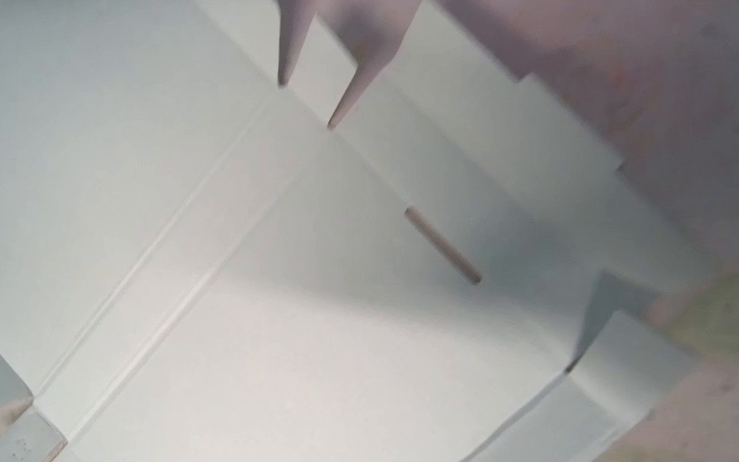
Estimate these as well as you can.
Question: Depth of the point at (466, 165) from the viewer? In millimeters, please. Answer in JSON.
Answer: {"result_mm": 177}

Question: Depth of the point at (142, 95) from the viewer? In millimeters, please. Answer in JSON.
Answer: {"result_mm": 185}

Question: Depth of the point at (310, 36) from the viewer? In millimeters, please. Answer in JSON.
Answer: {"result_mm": 182}

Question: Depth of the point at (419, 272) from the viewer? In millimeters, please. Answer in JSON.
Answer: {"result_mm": 175}

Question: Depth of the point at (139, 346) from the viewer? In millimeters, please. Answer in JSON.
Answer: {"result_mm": 177}

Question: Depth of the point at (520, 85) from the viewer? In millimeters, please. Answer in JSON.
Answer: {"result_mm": 178}

